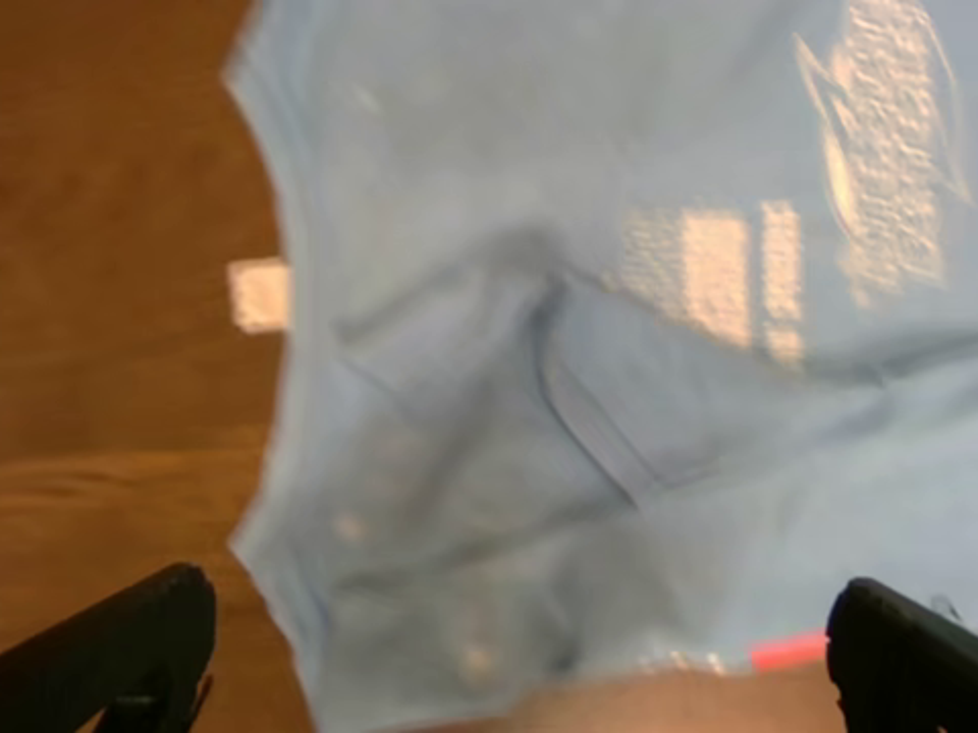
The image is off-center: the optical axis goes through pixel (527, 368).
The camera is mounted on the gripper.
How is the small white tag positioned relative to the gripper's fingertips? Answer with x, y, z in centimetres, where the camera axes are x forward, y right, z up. (18.0, -11.0, 7.2)
